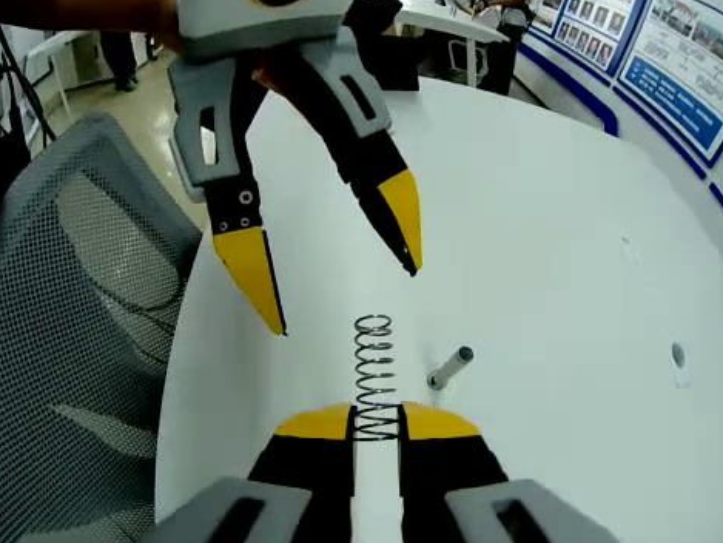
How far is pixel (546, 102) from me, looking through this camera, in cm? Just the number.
278.2
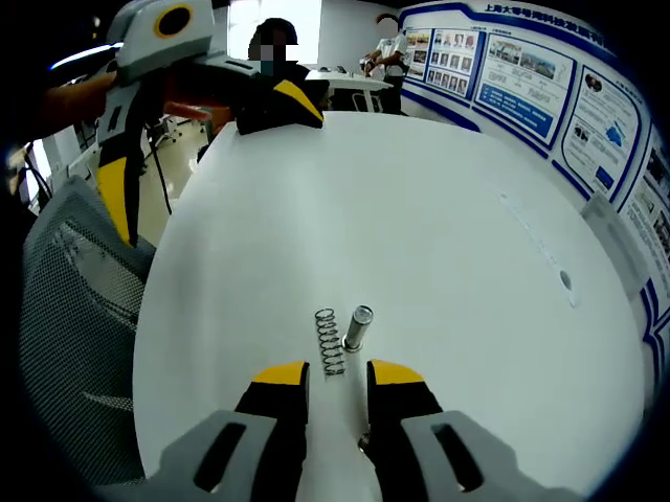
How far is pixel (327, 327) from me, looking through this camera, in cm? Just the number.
17.0
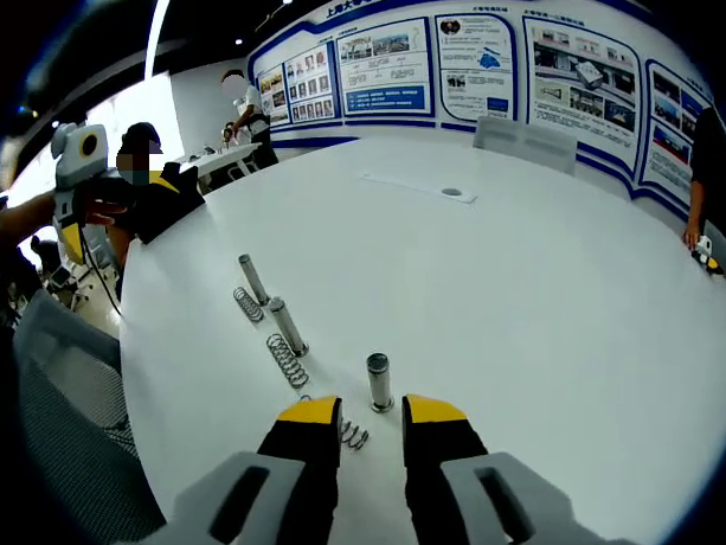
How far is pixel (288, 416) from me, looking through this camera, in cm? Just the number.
8.5
